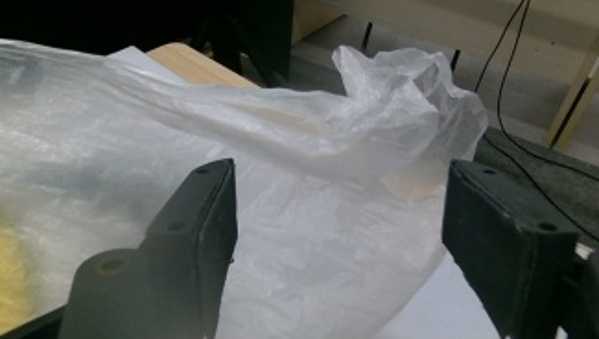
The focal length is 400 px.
Question: What's the depth of point (437, 13) in this frame?
Answer: 1.34 m

Question: Please tell me the depth of point (548, 115) as seen from the camera.
Answer: 1.48 m

Question: How far back from the lens is point (168, 251)?
Answer: 0.07 m

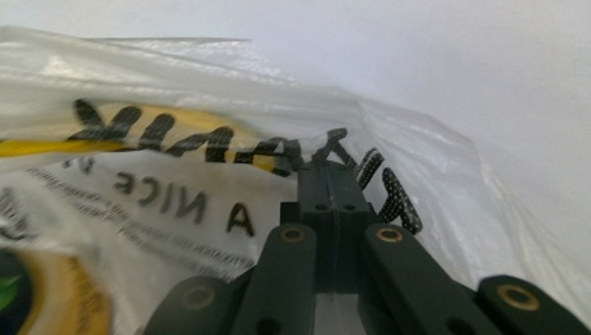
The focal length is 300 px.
Question: What's the depth of point (244, 129) in this frame?
Answer: 0.13 m

Question: Please tell me the depth of point (495, 155) as seen from the camera.
Answer: 0.11 m

Question: How far back from the lens is point (246, 250)?
Answer: 0.11 m

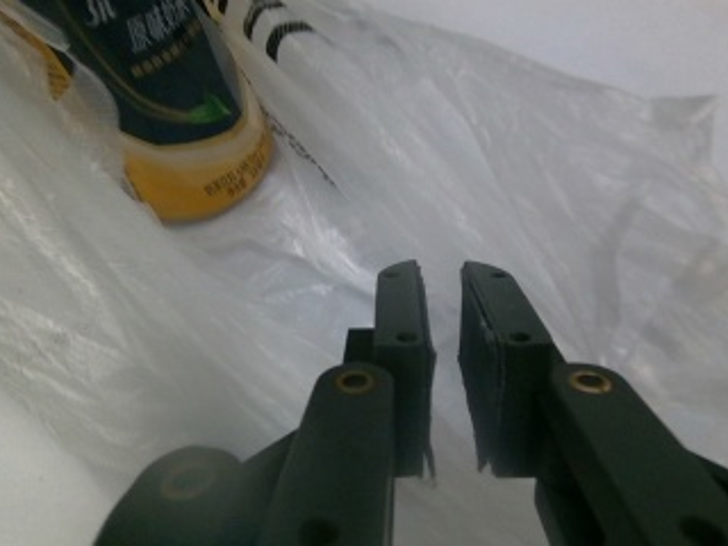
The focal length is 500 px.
Question: What's the depth of point (133, 458) in this frame?
Answer: 0.14 m

Question: Please tell me the depth of point (153, 342) as seen from the camera.
Answer: 0.14 m

Question: How far back from the lens is point (155, 30)?
Answer: 0.13 m

